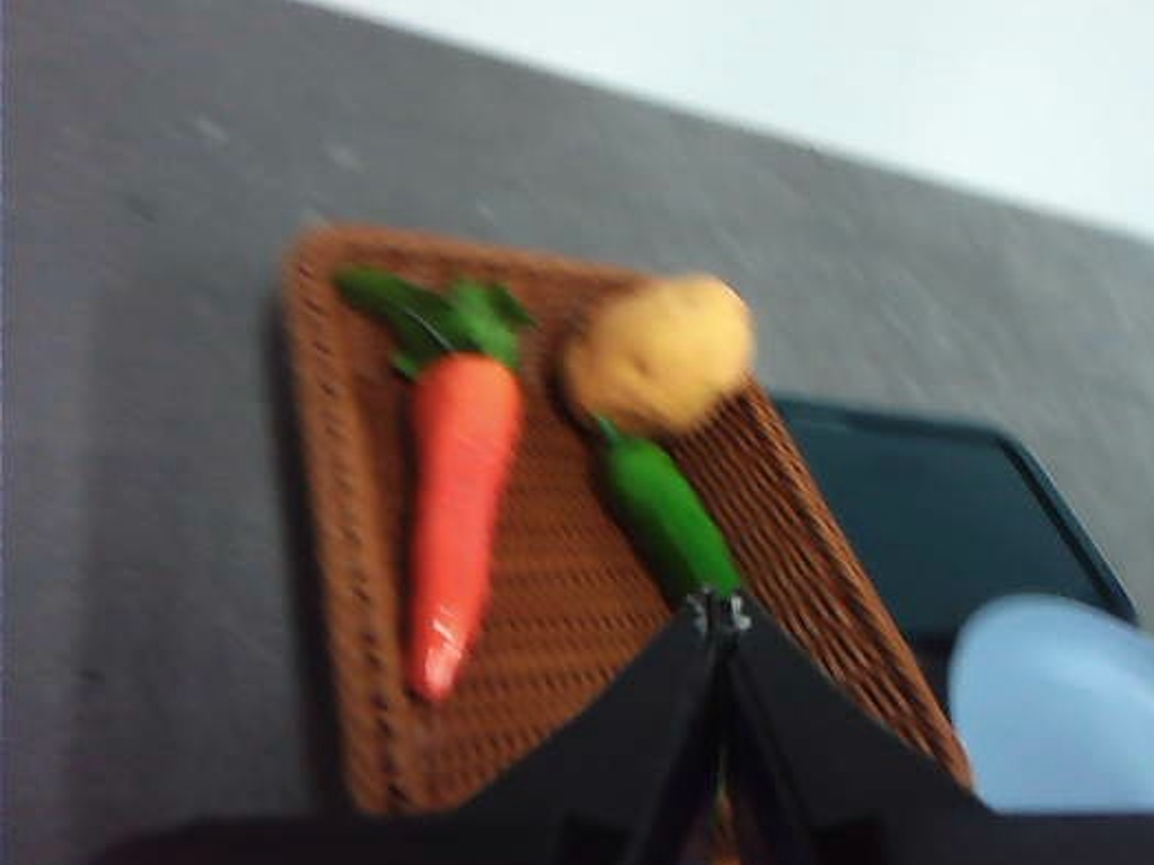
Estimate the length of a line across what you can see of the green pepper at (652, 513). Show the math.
Actual span: about 3.0 cm
Edges: (629, 528), (692, 488)
Span in pixels = sqrt((692 - 629)^2 + (528 - 488)^2) = 75 px
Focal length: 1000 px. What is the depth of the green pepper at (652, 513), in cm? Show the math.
Depth = focal length * actual span / span in pixels = 1000 * 3.0 / 75 = 40.0 cm
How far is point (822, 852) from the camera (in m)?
0.070
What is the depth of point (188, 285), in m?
0.424
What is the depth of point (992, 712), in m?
0.447
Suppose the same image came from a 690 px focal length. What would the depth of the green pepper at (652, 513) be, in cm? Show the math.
Depth = focal length * actual span / span in pixels = 690 * 3.0 / 75 = 27.6 cm
